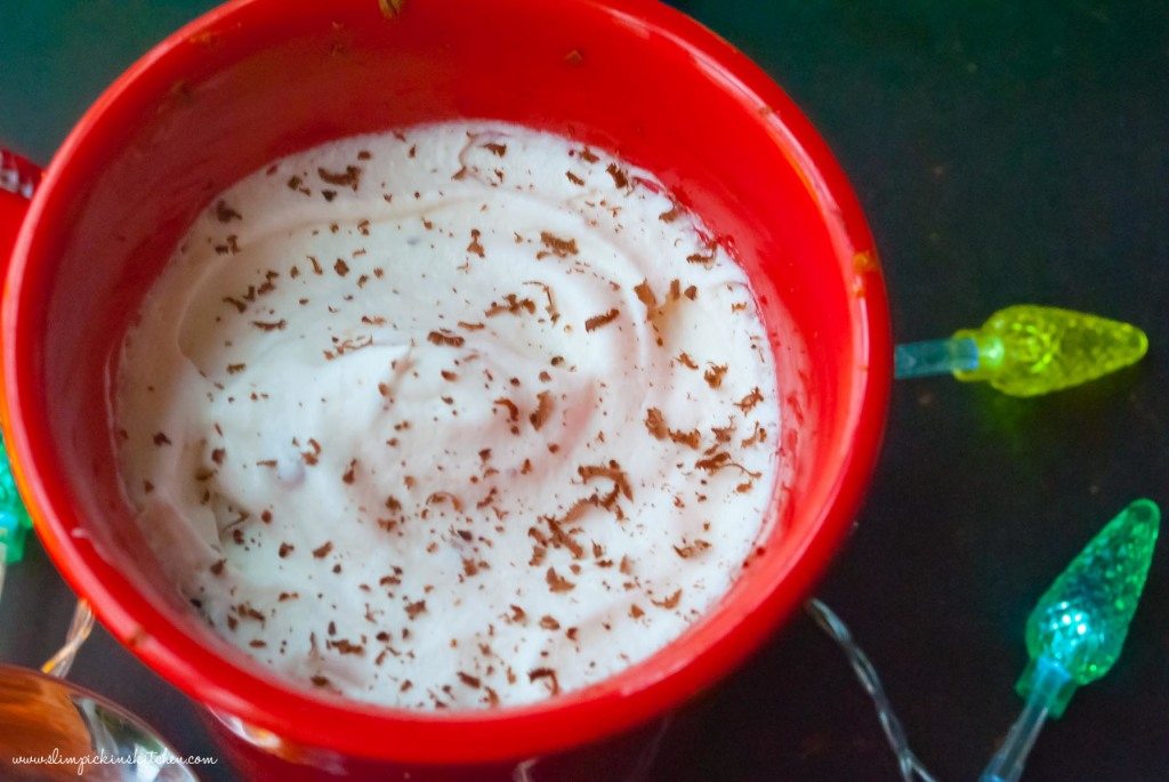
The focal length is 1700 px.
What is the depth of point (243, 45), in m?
0.199
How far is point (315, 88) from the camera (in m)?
0.212
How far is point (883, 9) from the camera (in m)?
0.263
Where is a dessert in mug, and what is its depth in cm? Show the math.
Location: (450, 418)
Edge pixels: (113, 412), (778, 422)
Span in pixels = sqrt((778 - 113)**2 + (422 - 412)**2) = 665 px
True span ~ 8.0 cm
Distance = focal length * true span / span in pixels = 1700 * 8.0 / 665 = 20.5 cm
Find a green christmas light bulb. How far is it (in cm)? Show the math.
Location: (1028, 351)
Edge pixels: (894, 360), (1147, 341)
Span in pixels = sqrt((1147 - 894)**2 + (360 - 341)**2) = 254 px
True span ~ 3.5 cm
Distance = focal length * true span / span in pixels = 1700 * 3.5 / 254 = 23.4 cm
